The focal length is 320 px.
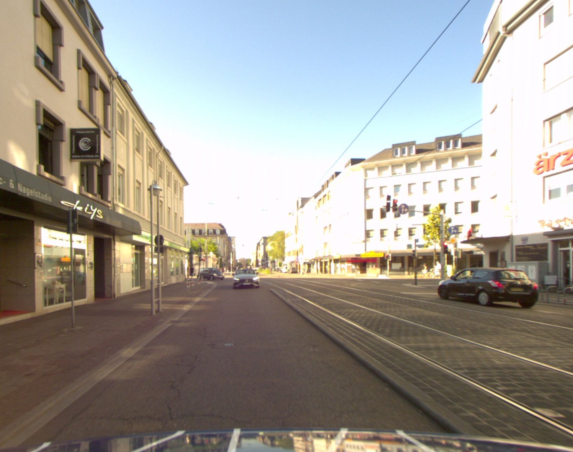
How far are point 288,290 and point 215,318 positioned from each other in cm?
1133

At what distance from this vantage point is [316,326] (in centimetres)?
826

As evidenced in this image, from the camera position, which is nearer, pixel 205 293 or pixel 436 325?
pixel 436 325

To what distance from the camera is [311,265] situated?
252 ft

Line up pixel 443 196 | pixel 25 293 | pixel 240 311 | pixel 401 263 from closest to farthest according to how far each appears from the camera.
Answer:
pixel 25 293 < pixel 240 311 < pixel 443 196 < pixel 401 263

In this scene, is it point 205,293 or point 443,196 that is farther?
point 443,196

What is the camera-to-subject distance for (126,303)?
1331cm

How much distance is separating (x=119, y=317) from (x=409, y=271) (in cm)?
4360

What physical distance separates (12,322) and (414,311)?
12.7 meters

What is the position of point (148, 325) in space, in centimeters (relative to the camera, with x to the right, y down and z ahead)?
(-410, 291, 850)

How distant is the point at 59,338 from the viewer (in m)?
6.44

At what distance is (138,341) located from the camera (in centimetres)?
666

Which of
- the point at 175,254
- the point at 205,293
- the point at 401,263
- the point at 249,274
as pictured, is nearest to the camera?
the point at 205,293

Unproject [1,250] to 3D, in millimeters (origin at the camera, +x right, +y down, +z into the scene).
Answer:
(-8672, 679, 8358)

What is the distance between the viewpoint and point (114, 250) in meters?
14.5

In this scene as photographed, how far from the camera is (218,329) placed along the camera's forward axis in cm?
830

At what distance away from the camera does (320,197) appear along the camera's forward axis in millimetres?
69793

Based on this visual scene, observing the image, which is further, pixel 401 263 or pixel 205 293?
pixel 401 263

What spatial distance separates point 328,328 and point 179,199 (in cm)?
2742

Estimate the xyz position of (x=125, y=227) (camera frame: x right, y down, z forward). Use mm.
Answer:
(-6872, 25, 12620)

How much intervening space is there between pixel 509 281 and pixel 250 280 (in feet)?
45.8

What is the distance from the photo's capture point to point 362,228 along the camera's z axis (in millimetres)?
49392

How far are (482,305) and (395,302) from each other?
298 centimetres
